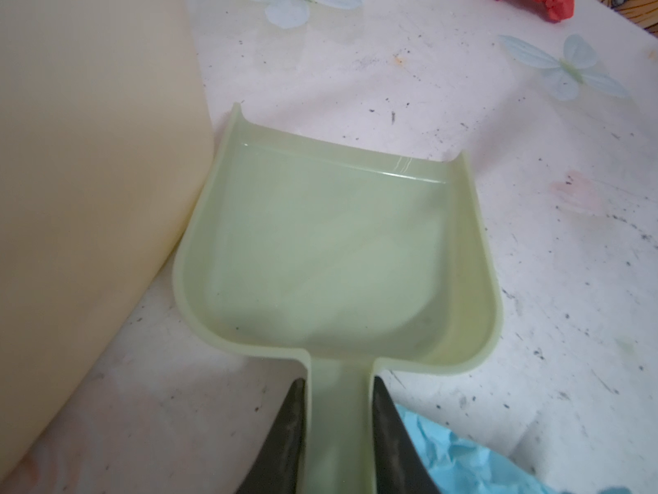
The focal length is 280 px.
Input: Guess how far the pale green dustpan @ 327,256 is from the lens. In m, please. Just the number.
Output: 0.129
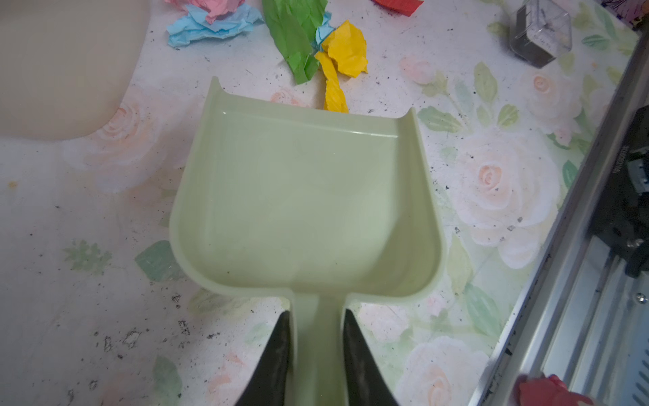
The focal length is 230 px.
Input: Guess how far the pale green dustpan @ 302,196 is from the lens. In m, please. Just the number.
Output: 0.122
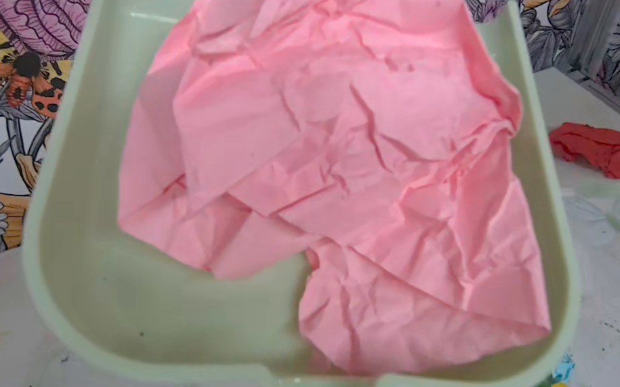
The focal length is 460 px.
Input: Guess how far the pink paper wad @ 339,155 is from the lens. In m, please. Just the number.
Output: 0.125
